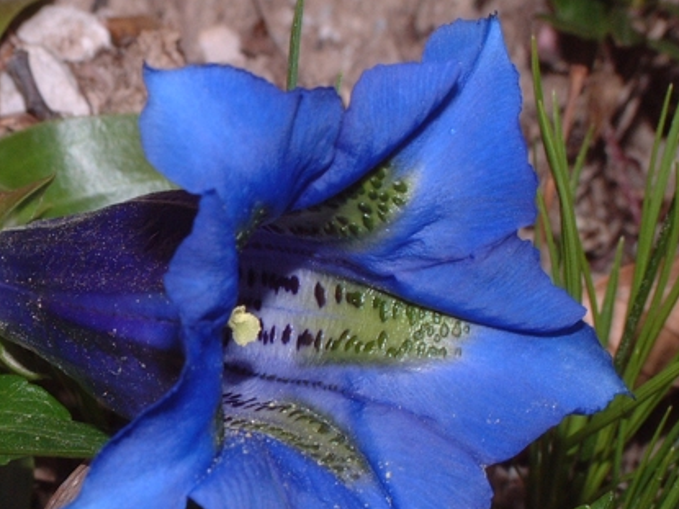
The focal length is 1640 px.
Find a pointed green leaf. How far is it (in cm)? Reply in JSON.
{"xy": [2, 418], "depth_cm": 14.5}
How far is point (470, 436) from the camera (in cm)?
14.0
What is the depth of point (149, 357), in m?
0.13
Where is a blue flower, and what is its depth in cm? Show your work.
Position in the image: (314, 313)
Edges: (10, 337), (535, 254)
Span in the image = √((535 − 10)² + (337 − 254)²) = 532 px
True span ≈ 4.4 cm
Depth = focal length × true span ÷ span in the image = 1640 × 4.4 ÷ 532 = 13.6 cm
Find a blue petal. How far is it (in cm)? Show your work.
Position in the image: (427, 385)
Edges: (228, 346), (604, 405)
Span in the image = √((604 − 228)² + (405 − 346)²) = 381 px
True span ≈ 3.3 cm
Depth = focal length × true span ÷ span in the image = 1640 × 3.3 ÷ 381 = 14.2 cm
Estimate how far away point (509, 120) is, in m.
0.14
